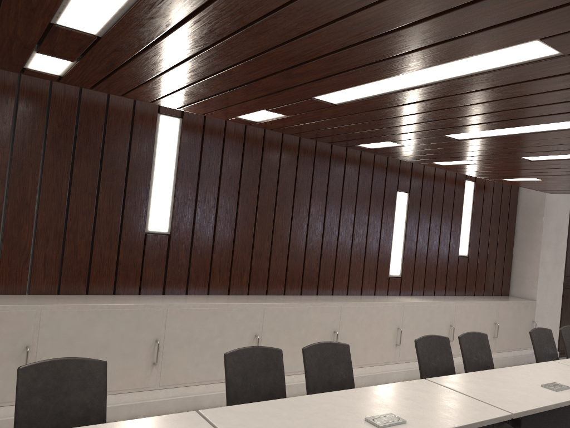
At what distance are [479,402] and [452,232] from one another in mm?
4260

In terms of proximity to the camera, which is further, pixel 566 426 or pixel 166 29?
pixel 566 426

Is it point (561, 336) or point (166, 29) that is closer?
point (166, 29)

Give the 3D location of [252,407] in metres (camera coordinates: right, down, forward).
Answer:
(-0.15, 0.89, 2.29)

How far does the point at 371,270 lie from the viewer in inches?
231

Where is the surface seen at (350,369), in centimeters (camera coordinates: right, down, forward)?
(41, 98, 311)

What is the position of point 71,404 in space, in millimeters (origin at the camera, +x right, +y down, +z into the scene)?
(-953, 847, 2203)

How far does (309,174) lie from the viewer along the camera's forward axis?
531cm

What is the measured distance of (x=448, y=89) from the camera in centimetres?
270

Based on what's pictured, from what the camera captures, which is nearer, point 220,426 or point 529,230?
point 220,426

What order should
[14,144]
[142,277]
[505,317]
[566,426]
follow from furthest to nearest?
[505,317]
[142,277]
[14,144]
[566,426]

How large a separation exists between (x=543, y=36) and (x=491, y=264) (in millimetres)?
5883

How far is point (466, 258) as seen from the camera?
6899mm

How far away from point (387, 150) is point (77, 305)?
3094 mm

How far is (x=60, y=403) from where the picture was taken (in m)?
2.18

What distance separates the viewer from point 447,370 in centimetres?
362

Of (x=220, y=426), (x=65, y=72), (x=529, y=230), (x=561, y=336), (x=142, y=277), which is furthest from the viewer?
(x=529, y=230)

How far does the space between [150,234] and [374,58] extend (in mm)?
2743

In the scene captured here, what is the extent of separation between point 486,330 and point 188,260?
4.22 metres

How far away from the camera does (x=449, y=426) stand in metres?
2.30

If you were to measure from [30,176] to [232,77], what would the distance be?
6.45ft

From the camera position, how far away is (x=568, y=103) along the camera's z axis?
2.74 m

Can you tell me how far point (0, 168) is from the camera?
12.1 feet
